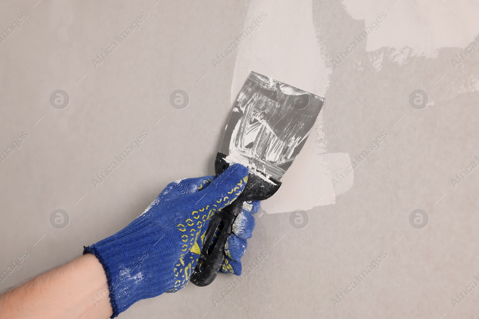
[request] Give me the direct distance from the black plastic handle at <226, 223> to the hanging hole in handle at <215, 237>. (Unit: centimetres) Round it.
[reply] 2 centimetres
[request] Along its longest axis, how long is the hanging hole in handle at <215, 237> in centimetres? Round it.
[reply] 4 centimetres
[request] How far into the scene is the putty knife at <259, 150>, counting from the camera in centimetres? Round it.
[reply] 36 centimetres
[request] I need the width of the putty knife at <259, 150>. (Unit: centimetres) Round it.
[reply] 7 centimetres
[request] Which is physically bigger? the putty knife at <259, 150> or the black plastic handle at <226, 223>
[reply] the putty knife
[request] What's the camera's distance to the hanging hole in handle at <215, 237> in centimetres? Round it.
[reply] 37 centimetres
